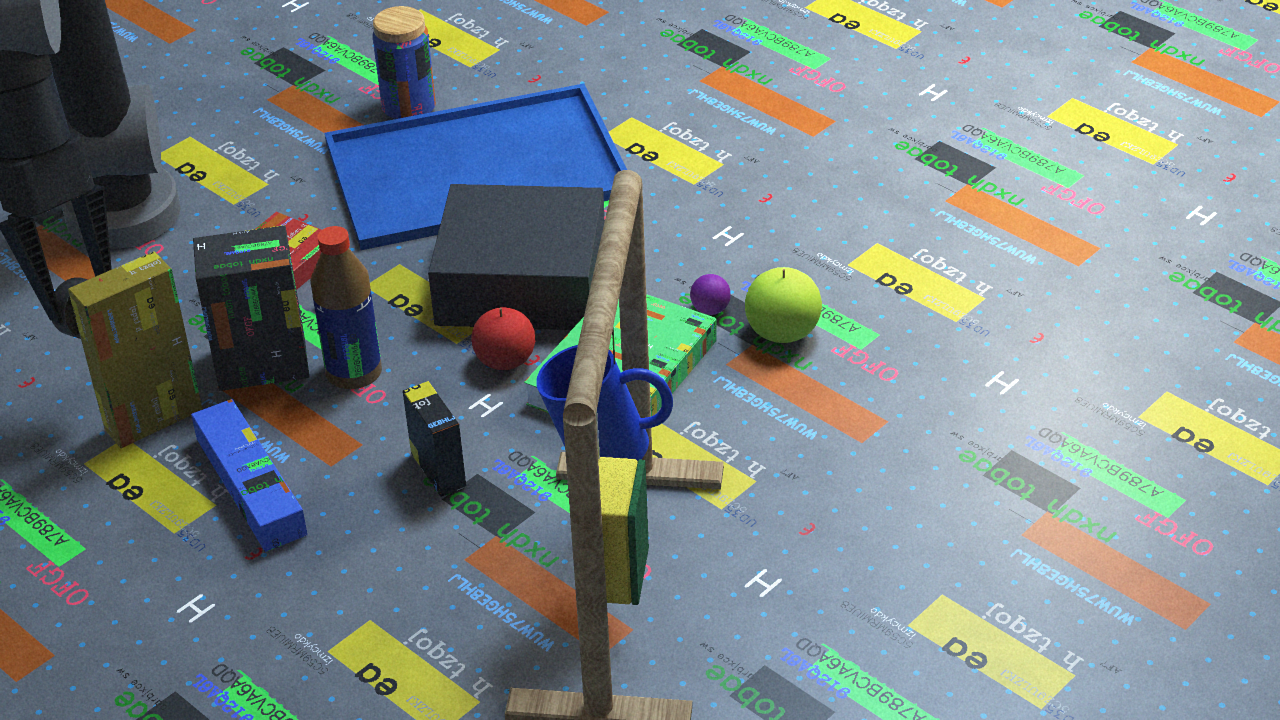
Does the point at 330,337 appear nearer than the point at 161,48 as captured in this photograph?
Yes

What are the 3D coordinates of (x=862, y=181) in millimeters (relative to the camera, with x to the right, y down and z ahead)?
(252, -202, 2472)

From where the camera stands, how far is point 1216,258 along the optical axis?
234.7 centimetres

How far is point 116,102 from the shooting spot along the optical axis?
7.615 ft

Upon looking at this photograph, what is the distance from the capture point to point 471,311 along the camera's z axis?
228.4cm

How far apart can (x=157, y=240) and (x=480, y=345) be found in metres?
0.45

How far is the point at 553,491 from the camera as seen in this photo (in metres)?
2.11

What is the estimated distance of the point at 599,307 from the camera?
1.74 meters

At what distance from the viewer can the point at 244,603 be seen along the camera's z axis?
201.0 cm

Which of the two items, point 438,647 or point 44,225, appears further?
point 44,225

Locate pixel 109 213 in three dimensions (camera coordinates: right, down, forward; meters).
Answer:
(-0.585, -0.162, 2.411)

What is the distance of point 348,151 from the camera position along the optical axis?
254.1 cm

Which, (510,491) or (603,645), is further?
(510,491)

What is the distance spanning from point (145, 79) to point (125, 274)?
0.65m

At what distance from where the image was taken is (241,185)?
2502 millimetres

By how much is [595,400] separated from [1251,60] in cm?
129.3

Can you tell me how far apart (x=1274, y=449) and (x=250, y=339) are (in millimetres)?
1016

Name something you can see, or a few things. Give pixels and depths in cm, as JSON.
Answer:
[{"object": "jar", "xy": [403, 62], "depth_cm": 252.9}, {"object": "box", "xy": [516, 253], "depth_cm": 227.4}]
